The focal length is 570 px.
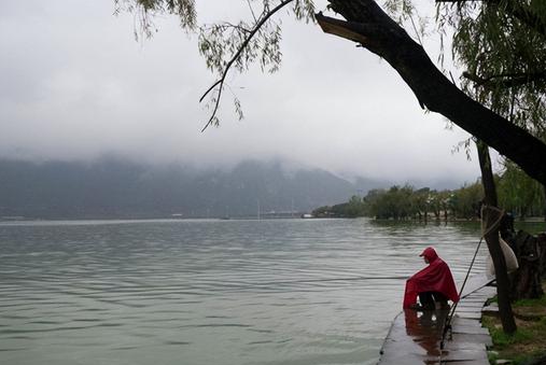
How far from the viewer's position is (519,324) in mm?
10242

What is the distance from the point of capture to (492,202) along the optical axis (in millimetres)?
9403

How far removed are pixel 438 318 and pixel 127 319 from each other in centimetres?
721

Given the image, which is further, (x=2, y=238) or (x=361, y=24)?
(x=2, y=238)

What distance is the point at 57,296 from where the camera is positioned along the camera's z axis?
17765 mm

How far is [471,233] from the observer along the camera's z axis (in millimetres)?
61995

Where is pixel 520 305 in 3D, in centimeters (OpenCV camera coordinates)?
(554, 275, 1263)

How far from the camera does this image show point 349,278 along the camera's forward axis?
2113 centimetres

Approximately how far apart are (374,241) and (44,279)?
101ft

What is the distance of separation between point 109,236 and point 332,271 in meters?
51.9

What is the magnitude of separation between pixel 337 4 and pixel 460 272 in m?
17.9

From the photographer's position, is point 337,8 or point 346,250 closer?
point 337,8

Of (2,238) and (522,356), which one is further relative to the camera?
(2,238)

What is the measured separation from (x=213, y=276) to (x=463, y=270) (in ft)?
33.1

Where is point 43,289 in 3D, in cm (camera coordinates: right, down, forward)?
(-777, 362, 1968)

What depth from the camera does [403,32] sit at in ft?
20.4

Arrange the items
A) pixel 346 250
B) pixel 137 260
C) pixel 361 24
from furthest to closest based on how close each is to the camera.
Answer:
pixel 346 250, pixel 137 260, pixel 361 24

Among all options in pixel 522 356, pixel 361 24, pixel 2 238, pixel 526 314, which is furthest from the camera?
pixel 2 238

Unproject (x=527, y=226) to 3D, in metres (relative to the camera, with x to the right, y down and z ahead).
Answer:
(33.03, 5.74, 73.53)

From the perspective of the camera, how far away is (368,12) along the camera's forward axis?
6.28 metres

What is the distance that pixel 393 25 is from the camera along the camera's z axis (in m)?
6.28

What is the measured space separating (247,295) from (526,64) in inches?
454

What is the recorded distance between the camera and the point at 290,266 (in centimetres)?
2650
